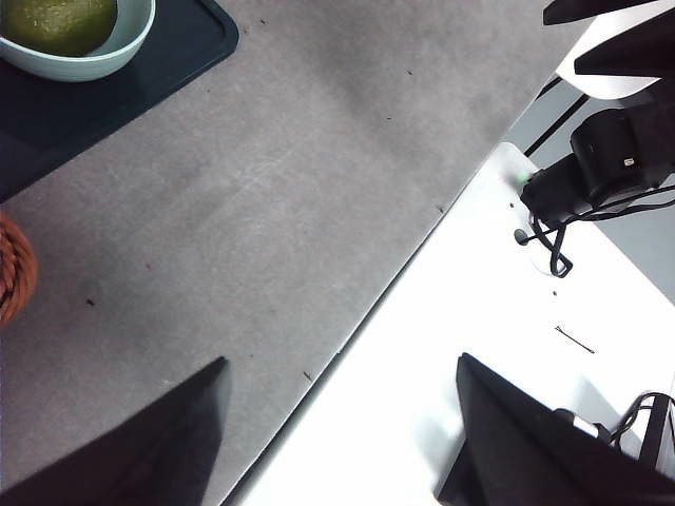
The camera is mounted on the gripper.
gripper cam: up or down to line up with the avocado?
Up.
Exercise: find the lateral displacement from the fingertips to the wicker basket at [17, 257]. No need to be exact.
7 in to the left.
how much further does the gripper need to advance to be level with the bowl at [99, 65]
No need to be exact.
10 in.
